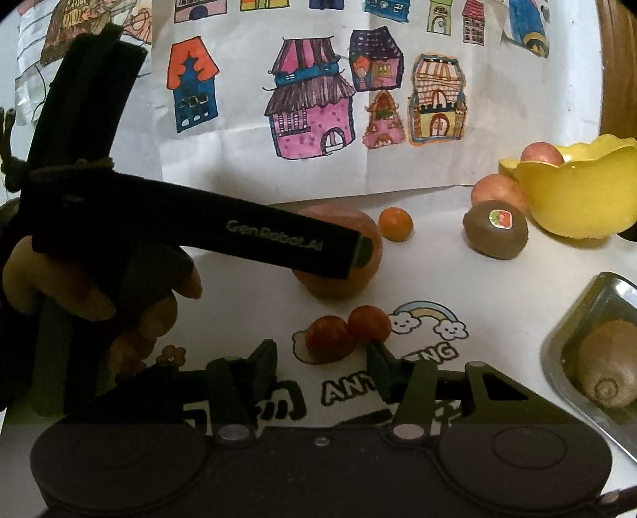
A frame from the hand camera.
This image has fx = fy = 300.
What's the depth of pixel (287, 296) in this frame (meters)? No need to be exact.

Roughly 0.22 meters.

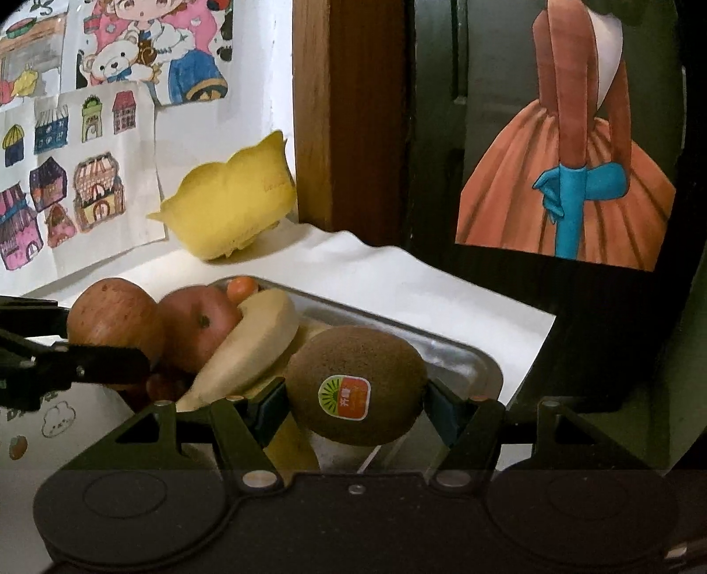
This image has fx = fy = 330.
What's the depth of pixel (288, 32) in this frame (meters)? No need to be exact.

Roughly 0.41 meters.

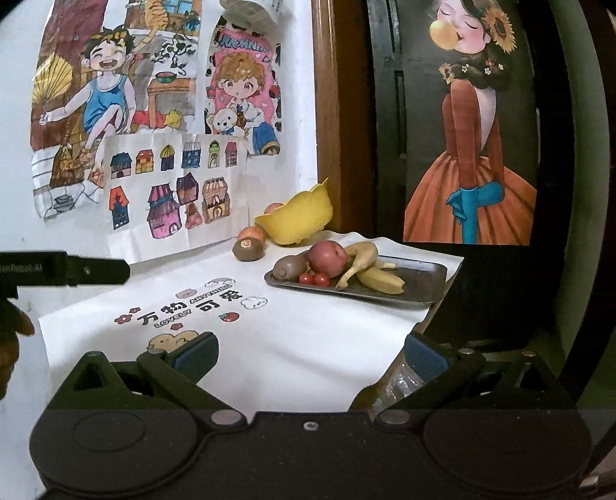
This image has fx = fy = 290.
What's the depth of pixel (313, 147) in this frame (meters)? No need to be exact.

Roughly 0.83 meters.

